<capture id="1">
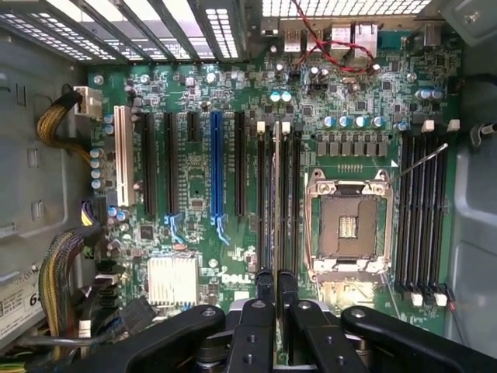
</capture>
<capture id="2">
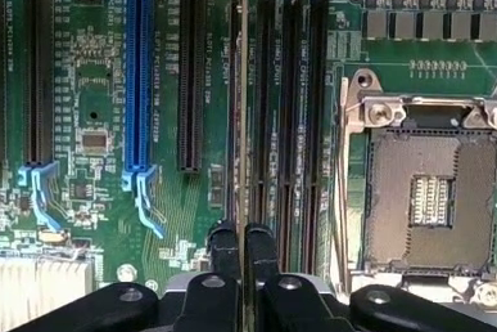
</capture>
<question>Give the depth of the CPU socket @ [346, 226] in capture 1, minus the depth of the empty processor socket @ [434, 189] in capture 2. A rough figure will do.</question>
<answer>7cm</answer>
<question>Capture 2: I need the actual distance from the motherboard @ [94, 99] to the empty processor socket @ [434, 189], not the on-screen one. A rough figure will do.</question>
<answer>14cm</answer>
